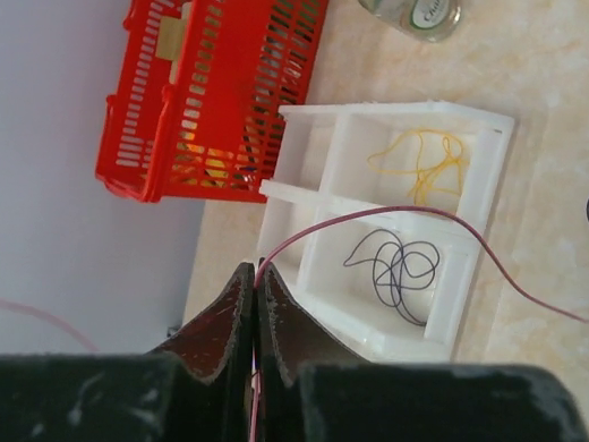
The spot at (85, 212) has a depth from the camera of 34 inches.
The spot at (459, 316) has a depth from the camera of 17 inches.
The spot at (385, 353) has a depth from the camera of 17 inches.
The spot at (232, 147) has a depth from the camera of 26 inches.
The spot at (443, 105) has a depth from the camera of 17 inches.
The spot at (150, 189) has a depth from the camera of 23 inches.
